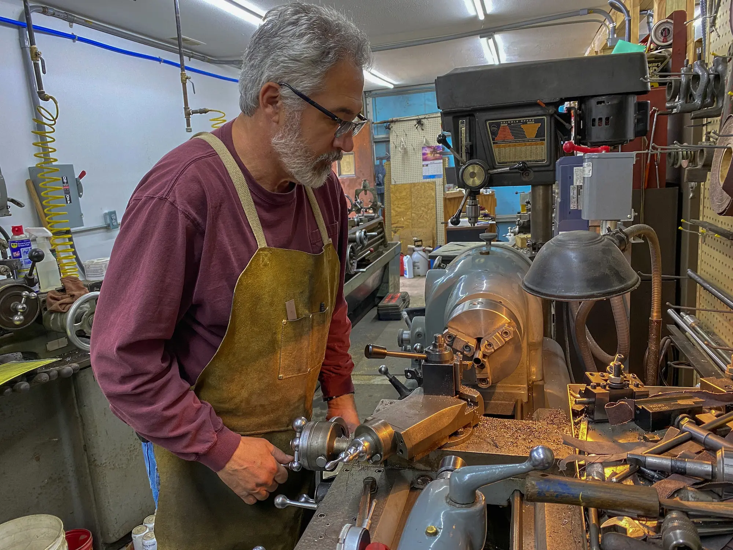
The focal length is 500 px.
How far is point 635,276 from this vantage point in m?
0.90

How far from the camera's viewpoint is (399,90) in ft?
23.8

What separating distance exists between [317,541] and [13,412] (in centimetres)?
149

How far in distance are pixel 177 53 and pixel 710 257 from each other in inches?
164

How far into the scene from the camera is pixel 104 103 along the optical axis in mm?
3508

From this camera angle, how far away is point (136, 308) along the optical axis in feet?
2.85

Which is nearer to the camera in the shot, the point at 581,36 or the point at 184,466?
the point at 184,466

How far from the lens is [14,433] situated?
1754 mm

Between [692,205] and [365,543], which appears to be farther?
[692,205]

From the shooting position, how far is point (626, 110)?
156 centimetres

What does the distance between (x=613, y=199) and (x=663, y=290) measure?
1.20m

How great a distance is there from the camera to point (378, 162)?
24.4 feet

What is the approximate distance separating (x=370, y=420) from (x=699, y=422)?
569mm

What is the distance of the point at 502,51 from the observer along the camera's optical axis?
5.25m

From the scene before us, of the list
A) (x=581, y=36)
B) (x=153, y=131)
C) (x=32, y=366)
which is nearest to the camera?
(x=32, y=366)

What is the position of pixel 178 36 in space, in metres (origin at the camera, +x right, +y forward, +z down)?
(-1.03, 2.75, -1.30)

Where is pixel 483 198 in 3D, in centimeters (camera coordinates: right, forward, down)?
(156, 669, -102)

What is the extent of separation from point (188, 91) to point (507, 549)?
4468mm

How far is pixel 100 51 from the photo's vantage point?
3498mm

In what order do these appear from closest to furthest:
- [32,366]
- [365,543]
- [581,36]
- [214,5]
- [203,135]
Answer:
[365,543]
[203,135]
[32,366]
[214,5]
[581,36]

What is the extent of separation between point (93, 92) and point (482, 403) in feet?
11.4

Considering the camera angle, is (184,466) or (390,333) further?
(390,333)

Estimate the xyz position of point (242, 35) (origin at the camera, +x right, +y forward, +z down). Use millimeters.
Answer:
(-988, 4000, -1903)
